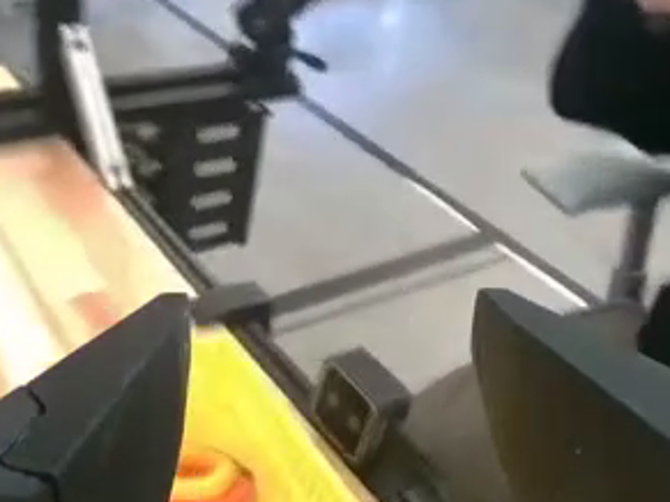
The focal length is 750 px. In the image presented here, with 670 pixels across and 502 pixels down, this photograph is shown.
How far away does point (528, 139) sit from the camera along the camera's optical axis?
3030 millimetres

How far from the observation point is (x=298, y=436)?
14.54 inches

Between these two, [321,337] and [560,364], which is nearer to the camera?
[560,364]

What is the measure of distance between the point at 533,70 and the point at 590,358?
393.2cm

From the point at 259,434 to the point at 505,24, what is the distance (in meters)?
4.402

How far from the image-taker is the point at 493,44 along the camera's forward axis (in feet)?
13.226

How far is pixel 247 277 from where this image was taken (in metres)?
1.945

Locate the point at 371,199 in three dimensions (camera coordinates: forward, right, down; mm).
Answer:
(2427, 113, -171)

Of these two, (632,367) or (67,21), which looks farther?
(67,21)

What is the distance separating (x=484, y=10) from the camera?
4.604 metres

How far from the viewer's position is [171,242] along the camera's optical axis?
576 mm

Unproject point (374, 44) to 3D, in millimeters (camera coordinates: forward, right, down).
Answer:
(3728, 191, -1042)

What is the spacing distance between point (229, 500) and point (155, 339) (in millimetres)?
311

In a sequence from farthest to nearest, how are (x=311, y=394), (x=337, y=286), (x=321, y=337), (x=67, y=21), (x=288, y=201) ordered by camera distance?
(x=288, y=201)
(x=337, y=286)
(x=321, y=337)
(x=67, y=21)
(x=311, y=394)

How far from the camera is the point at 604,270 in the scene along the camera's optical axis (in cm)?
228.9

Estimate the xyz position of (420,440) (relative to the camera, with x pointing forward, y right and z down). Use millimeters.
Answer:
(403, 43, 99)

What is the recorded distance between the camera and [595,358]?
0.085 m

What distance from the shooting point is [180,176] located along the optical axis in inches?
31.30

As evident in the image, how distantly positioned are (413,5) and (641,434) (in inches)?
183.30

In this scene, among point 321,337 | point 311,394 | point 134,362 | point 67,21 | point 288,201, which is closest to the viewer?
point 134,362

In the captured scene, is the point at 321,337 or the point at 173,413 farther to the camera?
the point at 321,337

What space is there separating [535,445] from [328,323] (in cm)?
177.0

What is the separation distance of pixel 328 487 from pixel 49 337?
0.221 metres
